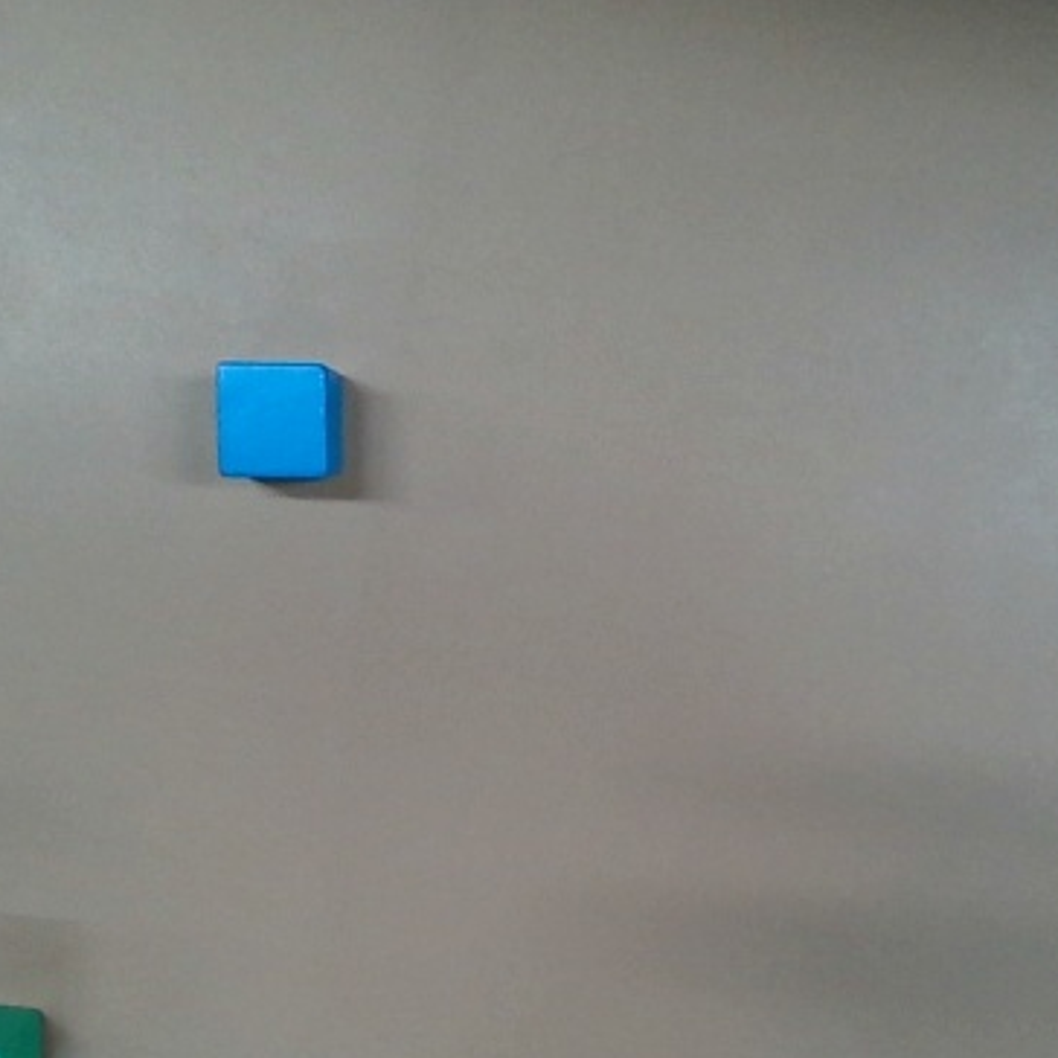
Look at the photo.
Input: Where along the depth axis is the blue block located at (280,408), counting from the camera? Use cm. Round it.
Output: about 50 cm
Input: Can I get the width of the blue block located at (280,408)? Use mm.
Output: about 54 mm
